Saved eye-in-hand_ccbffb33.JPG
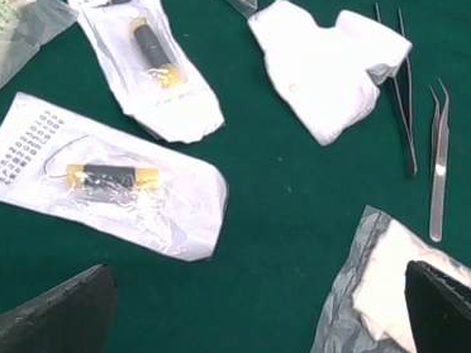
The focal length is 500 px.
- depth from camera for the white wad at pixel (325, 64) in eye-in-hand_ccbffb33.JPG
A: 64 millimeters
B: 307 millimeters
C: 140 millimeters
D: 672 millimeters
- B
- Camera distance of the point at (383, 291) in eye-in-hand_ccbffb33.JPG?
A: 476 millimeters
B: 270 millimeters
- B
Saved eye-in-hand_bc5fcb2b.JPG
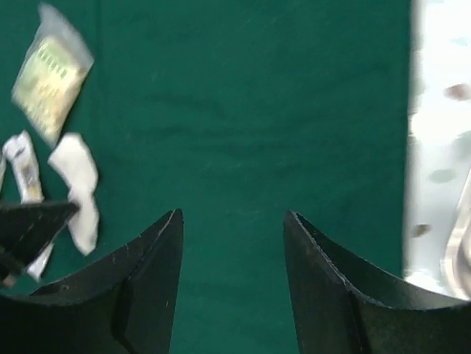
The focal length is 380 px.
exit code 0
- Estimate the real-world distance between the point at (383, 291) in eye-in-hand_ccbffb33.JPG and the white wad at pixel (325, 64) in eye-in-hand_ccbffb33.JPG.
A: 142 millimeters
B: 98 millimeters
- A
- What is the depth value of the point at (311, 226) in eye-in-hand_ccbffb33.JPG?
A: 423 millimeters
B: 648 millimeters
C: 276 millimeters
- C
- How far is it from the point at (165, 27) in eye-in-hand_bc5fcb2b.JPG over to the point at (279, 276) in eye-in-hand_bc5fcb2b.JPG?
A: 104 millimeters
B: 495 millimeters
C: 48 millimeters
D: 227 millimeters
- D
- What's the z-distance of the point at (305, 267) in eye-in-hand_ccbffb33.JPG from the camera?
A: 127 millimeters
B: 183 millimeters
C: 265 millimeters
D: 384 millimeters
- C
